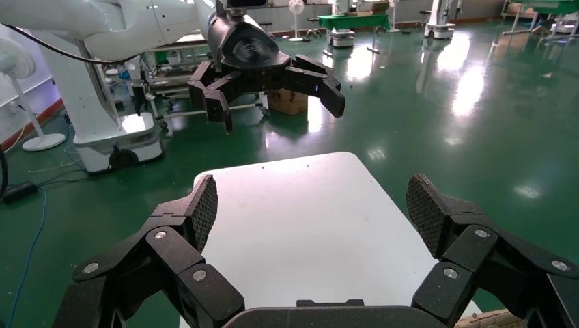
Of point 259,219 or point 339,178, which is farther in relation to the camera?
point 339,178

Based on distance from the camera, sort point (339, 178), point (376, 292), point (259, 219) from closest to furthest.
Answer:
point (376, 292) < point (259, 219) < point (339, 178)

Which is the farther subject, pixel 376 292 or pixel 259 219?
pixel 259 219

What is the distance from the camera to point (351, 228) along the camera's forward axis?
2.653ft

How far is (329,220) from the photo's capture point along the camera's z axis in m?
0.838

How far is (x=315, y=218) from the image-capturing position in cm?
84.6

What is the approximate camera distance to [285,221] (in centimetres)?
84.0

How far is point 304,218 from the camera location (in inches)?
33.37

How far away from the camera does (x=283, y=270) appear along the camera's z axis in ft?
2.304

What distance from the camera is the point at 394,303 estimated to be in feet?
2.040

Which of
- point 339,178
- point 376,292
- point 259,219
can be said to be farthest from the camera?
point 339,178

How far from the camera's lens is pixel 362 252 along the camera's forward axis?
2.426ft

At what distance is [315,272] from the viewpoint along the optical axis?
0.693 meters

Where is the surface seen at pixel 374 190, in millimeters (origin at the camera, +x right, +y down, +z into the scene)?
(262, 73, 939)

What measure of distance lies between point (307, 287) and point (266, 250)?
14.6 centimetres

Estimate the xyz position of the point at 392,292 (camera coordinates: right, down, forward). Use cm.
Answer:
(21.9, 27.2, 64.5)

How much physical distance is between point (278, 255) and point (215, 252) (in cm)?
16.0

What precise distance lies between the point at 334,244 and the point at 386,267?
0.438 feet

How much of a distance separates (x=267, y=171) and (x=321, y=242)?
369mm

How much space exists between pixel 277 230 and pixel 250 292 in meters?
0.193

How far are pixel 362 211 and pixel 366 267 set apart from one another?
7.69 inches

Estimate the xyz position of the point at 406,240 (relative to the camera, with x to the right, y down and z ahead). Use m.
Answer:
(0.297, 0.190, 0.766)

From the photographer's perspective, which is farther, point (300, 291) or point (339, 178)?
point (339, 178)
